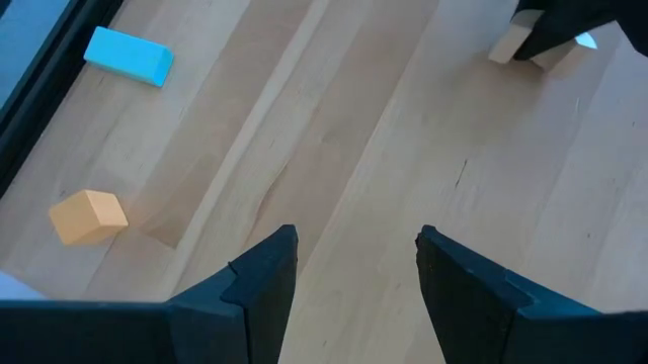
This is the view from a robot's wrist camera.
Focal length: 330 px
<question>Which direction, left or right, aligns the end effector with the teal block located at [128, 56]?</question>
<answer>left</answer>
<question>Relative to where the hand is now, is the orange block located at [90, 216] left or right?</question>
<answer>left</answer>
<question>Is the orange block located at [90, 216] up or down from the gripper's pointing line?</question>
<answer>down</answer>
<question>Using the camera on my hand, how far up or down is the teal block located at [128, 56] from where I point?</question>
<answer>up 64 millimeters</answer>
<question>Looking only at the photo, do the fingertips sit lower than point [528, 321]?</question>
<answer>no</answer>
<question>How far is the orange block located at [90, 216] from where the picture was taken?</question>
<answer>225 millimeters</answer>
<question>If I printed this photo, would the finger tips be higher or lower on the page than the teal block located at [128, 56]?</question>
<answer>lower</answer>
